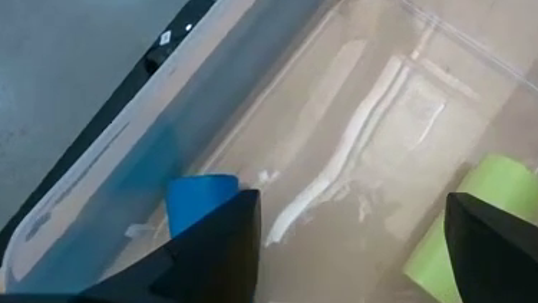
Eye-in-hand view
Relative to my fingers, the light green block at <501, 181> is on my right.
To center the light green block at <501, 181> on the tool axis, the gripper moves 6.6cm right and 2.1cm down.
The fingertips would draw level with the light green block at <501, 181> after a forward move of 6.2cm.
